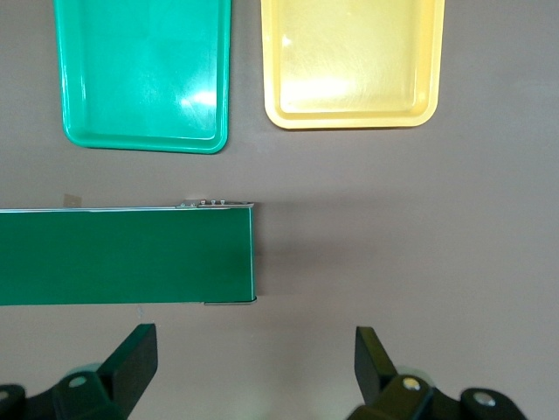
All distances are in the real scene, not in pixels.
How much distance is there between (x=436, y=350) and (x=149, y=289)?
0.523 metres

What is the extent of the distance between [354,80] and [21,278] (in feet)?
1.975

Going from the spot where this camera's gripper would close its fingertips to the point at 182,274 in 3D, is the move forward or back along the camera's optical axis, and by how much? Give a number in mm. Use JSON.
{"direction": "forward", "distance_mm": 356}

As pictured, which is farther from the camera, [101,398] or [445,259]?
[445,259]

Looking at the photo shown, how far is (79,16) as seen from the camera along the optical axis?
50.7 centimetres

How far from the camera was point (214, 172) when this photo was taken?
0.558 metres

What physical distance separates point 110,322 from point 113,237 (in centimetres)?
20.0

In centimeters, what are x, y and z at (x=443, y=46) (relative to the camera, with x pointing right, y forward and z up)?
(25.2, 52.3, 25.7)

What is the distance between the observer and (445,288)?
603 millimetres

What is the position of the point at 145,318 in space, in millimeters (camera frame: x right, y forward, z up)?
(-246, 608, -192)

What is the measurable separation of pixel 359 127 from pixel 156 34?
0.344 metres

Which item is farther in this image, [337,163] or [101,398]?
[337,163]

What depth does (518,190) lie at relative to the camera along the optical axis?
569 millimetres

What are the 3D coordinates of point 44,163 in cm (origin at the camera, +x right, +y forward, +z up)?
(-39.1, 55.1, 8.0)

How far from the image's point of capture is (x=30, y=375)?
629mm

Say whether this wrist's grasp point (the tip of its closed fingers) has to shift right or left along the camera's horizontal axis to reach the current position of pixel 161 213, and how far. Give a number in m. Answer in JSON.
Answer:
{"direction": "left", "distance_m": 0.168}

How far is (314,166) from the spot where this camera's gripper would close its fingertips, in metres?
0.421

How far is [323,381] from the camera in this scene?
63.7 centimetres

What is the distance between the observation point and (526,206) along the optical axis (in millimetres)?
575

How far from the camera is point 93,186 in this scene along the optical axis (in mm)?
560

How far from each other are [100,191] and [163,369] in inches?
13.64

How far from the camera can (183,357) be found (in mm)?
624

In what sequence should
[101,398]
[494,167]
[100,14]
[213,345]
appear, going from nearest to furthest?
[101,398], [100,14], [494,167], [213,345]

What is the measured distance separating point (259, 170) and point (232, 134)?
0.072m

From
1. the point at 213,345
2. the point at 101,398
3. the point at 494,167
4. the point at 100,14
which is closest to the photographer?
the point at 101,398

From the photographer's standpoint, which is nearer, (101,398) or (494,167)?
(101,398)

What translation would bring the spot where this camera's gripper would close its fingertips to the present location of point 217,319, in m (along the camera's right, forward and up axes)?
(-0.104, 0.446, -0.136)
